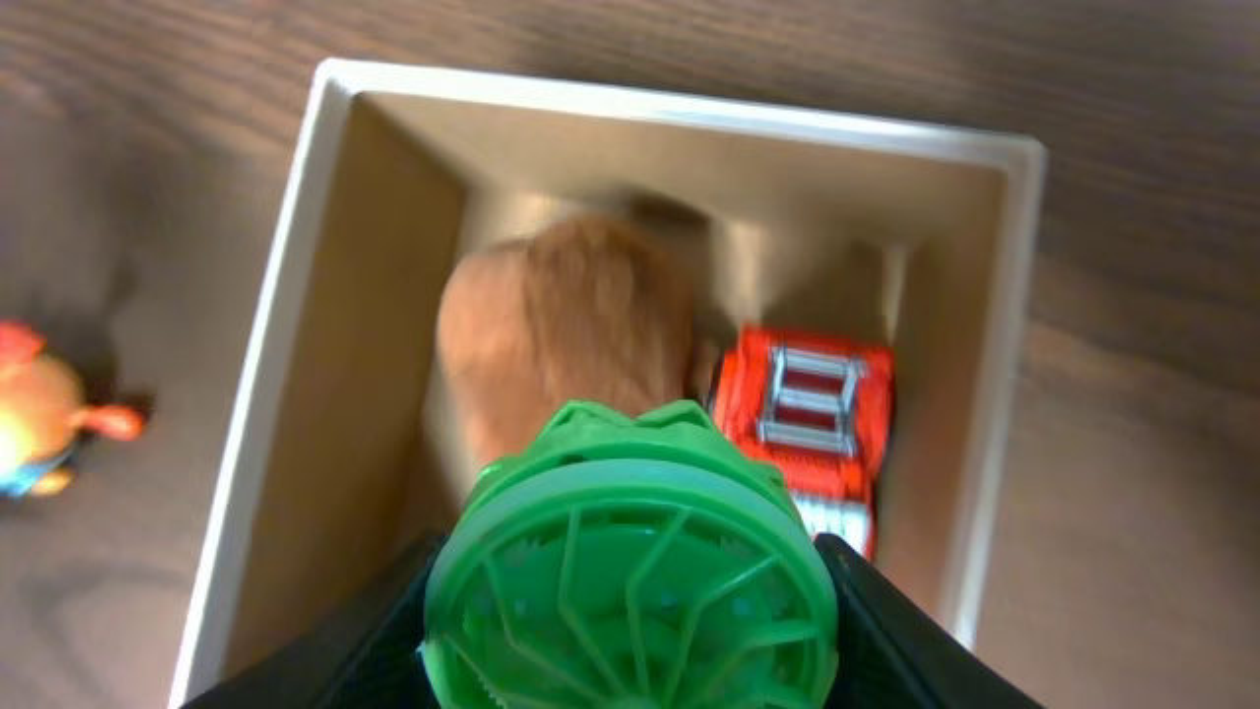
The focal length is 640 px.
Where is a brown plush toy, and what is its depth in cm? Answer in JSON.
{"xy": [566, 302], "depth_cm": 17.3}
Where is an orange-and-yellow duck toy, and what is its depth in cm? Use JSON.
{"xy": [46, 412], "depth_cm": 26.2}
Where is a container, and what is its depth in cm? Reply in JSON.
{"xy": [859, 239], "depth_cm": 23.9}
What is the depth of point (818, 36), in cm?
25.6
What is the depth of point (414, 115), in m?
0.190
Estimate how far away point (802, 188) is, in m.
0.194
